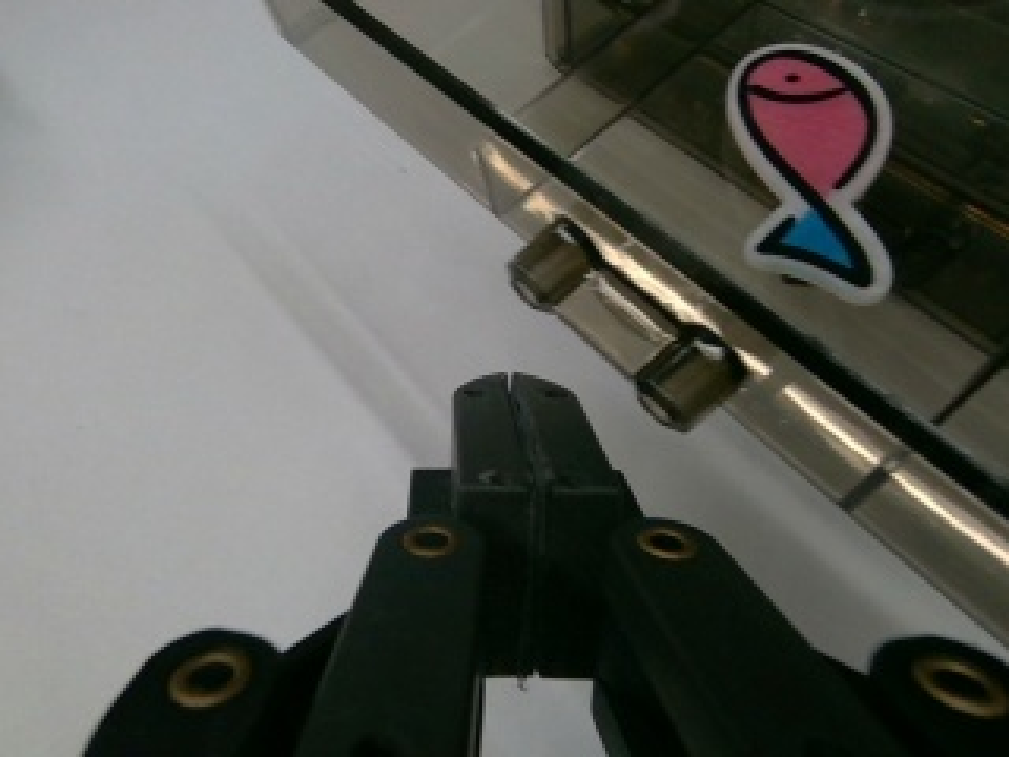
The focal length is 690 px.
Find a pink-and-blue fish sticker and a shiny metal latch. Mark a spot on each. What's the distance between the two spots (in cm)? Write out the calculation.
Pink-and-blue fish sticker: pixel (811, 111), depth ~ 10.8 cm
Shiny metal latch: pixel (679, 364), depth ~ 8.4 cm
Gap across the image ~ 5.0 cm
Depth gap = 10.8 - 8.4 = 2.4 cm
Distance = sqrt(gap across the image**2 + depth gap**2) = sqrt(5.0**2 + 2.4**2) = 5.5 cm
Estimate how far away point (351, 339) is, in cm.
19.7
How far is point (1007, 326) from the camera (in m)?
0.15
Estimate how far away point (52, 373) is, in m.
0.21
